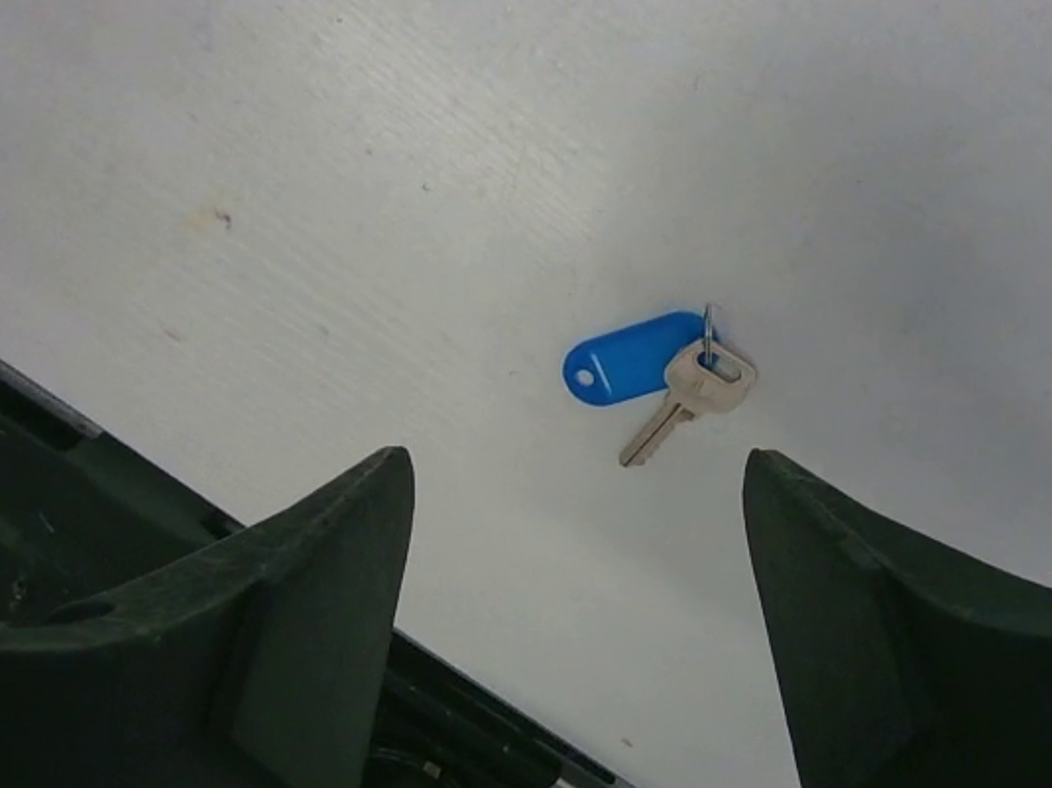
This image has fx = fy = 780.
> How broad is the blue-tagged key? Reply in plain English.
2.2 cm or so.
> How long is the blue-tagged key from one end to the other? Reply in plain English.
around 4.1 cm
> camera to the blue-tagged key distance pls
Reply in plain English.
23.5 cm, roughly.
